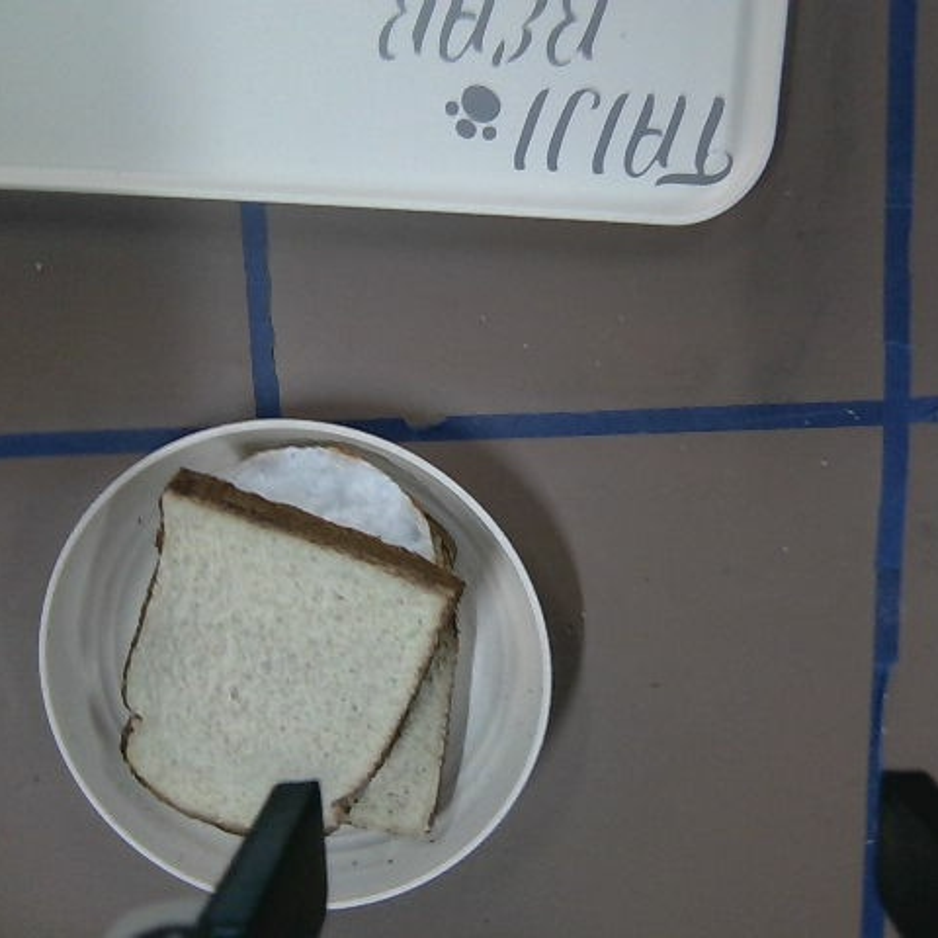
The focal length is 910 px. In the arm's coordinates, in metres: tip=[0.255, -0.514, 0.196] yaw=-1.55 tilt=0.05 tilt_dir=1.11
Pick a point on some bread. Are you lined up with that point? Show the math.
Bread: at (286, 636)
Going straight down, the gripper lands at: (580, 566)
Gap right in the picture: about -0.108 m
Gap up in the picture: about -0.016 m
Picture right, in the arm's axes = (cos(yaw), sin(yaw)) = (cos(-1.55), sin(-1.55)) = (0.021, -1.000)
Picture up, in the arm's axes = (-sin(yaw), cos(yaw)) = (1.000, 0.021)
Move = gap right * picture right + gap up * picture up = -0.108 * (0.021, -1.000) + (-0.016) * (1.000, 0.021) = (-0.018, 0.108) m
Target = tip + move = (0.255, -0.514) + (-0.018, 0.108) = (0.237, -0.406) m
Distance to move = sqrt((-0.018)^2 + 0.108^2) = 0.109 m
Lined up (within 0.02 m)? 0.109 >= 0.02, so no
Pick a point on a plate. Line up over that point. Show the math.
Plate: at (104, 565)
Going straight down, the gripper lands at: (580, 566)
Gap right in the picture: about -0.188 m
Gap up in the picture: about 0.007 m
Picture right, in the arm's axes = (cos(yaw), sin(yaw)) = (cos(-1.55), sin(-1.55)) = (0.021, -1.000)
Picture up, in the arm's axes = (-sin(yaw), cos(yaw)) = (1.000, 0.021)
Move = gap right * picture right + gap up * picture up = -0.188 * (0.021, -1.000) + 0.007 * (1.000, 0.021) = (0.003, 0.188) m
Target = tip + move = (0.255, -0.514) + (0.003, 0.188) = (0.258, -0.326) m
Distance to move = sqrt(0.003^2 + 0.188^2) = 0.188 m
Lined up before moving (within 0.02 m)? 0.188 >= 0.02, so no
